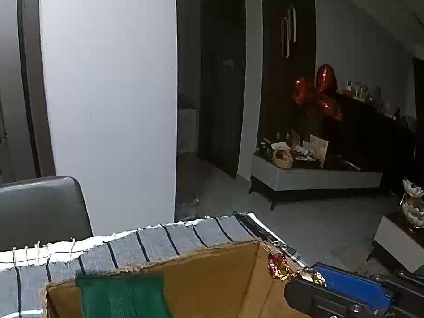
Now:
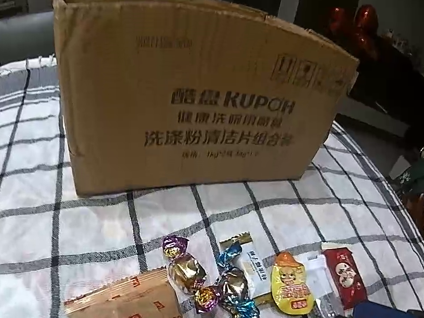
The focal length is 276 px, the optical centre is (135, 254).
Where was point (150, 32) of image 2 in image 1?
out of view
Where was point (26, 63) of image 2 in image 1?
[13, 257]
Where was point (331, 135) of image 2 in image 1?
hidden
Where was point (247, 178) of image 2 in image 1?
out of view
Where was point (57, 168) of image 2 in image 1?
out of view
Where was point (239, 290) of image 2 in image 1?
out of view
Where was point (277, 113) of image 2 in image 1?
out of view
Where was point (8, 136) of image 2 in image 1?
out of view
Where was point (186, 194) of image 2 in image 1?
out of view
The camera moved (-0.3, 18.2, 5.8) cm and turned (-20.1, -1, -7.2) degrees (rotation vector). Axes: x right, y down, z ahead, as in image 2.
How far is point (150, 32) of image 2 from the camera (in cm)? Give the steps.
Same point in image 1: out of view, so can't triangulate
Estimated depth ≈ 11.2 cm
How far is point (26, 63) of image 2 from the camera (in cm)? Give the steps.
Same point in image 1: (13, 257)
Lens distortion: too large to triangulate
Estimated depth ≈ 42.4 cm
